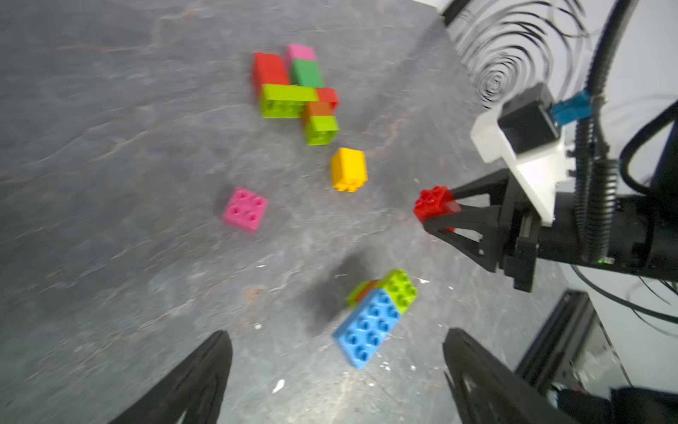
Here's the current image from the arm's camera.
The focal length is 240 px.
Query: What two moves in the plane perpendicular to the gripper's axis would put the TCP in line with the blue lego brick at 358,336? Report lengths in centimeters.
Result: right 1.9 centimetres, down 9.7 centimetres
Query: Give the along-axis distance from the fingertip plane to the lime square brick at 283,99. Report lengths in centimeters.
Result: 23.9 centimetres
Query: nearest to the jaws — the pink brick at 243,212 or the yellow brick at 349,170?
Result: the pink brick
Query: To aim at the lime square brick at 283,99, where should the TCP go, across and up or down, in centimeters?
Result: left 6.1 centimetres, up 7.3 centimetres
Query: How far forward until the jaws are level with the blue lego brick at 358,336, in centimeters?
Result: 7.9 centimetres
